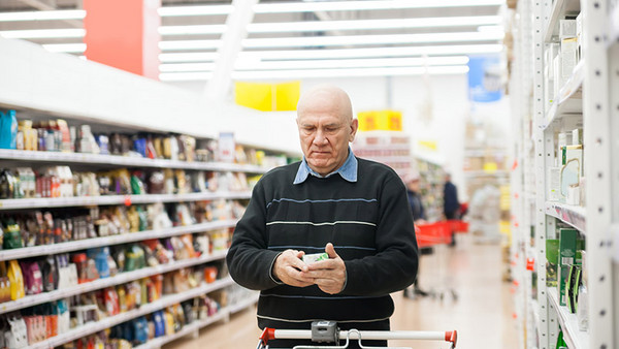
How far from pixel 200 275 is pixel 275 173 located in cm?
508

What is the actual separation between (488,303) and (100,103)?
5.92 m

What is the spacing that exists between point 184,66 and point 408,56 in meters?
5.30

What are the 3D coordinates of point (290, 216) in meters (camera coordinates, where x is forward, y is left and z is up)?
(2.36, 0.07, -0.15)

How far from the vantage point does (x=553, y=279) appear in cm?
304

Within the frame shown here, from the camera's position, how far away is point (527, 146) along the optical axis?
14.2 feet

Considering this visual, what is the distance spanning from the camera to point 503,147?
19984 millimetres

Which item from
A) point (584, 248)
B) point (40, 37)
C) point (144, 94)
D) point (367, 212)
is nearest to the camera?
point (367, 212)

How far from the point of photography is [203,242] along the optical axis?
7258mm

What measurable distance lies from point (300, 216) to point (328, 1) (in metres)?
8.87

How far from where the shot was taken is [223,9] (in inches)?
396

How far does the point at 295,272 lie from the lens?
6.86 ft

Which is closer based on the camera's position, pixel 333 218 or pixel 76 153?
pixel 333 218

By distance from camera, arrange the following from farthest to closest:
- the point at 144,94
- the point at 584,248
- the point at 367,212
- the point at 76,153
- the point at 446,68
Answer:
the point at 446,68
the point at 144,94
the point at 76,153
the point at 584,248
the point at 367,212

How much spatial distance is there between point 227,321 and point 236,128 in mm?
2381

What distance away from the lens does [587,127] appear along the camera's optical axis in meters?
1.46

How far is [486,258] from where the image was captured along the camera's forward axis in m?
14.3

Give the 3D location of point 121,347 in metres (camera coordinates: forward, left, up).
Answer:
(5.51, 1.60, -1.46)

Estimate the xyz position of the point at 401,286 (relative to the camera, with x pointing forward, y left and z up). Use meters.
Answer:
(2.24, -0.32, -0.39)

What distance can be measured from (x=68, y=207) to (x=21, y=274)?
1.08 meters

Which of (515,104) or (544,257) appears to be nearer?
(544,257)

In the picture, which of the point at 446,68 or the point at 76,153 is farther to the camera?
the point at 446,68

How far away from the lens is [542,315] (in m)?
3.01
